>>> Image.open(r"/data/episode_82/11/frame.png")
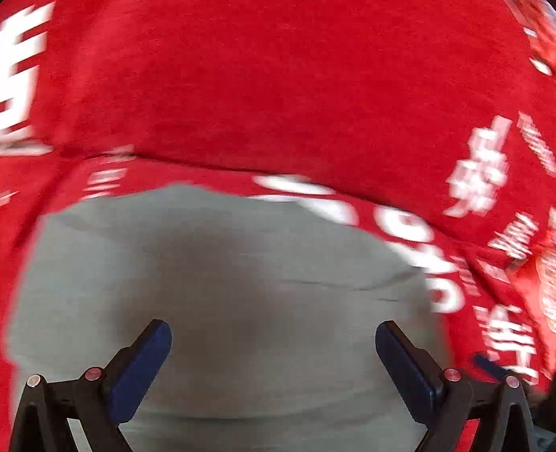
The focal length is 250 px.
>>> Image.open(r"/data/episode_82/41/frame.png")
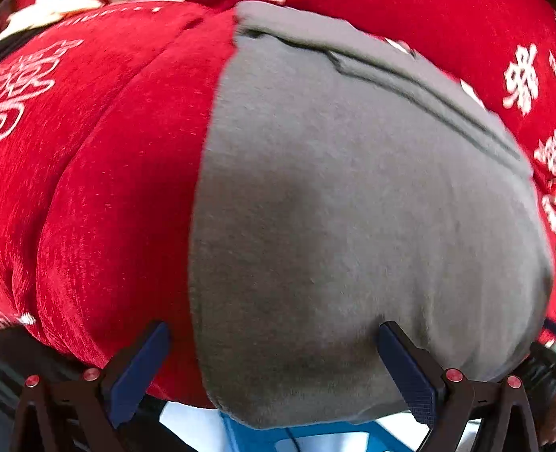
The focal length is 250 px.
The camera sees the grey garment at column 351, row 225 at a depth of 12.1 centimetres.
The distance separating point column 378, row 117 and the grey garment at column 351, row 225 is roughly 9.0 centimetres.
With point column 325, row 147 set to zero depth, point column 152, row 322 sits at -4.0 centimetres.
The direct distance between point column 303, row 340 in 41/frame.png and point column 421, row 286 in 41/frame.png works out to 7.3 centimetres.
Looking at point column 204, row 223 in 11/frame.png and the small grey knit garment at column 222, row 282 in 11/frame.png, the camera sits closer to the small grey knit garment at column 222, row 282 in 11/frame.png.
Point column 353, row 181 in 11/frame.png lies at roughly 34.1 centimetres from the camera.
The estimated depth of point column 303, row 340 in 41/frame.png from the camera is 10.3 centimetres.
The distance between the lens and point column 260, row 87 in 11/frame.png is 24.0 centimetres.
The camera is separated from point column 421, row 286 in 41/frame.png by 11.8 centimetres.
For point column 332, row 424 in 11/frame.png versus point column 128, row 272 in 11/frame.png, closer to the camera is point column 332, row 424 in 11/frame.png.
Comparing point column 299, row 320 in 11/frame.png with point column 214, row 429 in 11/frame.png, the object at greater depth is point column 299, row 320 in 11/frame.png.
